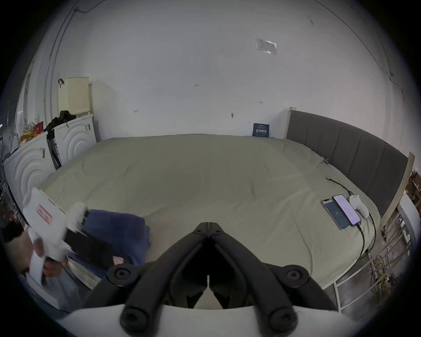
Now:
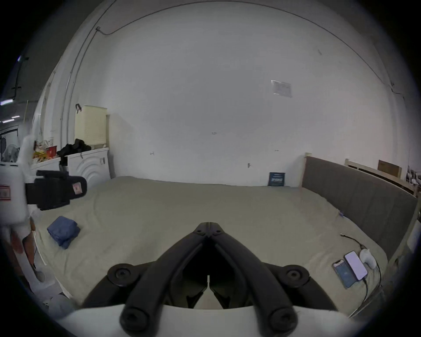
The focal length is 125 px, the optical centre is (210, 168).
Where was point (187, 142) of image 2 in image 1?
[170, 96]
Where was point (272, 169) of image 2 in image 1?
[256, 121]
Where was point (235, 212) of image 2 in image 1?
[217, 151]
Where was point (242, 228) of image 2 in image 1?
[223, 162]
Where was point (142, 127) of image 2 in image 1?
[125, 88]
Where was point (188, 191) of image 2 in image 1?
[172, 140]
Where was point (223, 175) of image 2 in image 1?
[207, 125]
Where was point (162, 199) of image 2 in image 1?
[146, 148]
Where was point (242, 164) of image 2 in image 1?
[226, 115]
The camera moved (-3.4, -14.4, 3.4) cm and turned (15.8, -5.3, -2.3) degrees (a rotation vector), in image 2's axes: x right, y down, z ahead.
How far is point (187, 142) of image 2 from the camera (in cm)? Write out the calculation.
Same point in image 1: (170, 96)
Lens distortion: too large to triangulate
Depth ≈ 114.9 cm
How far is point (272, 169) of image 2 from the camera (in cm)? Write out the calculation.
Same point in image 1: (256, 121)
Lens distortion: too large to triangulate
Depth ≈ 112.0 cm
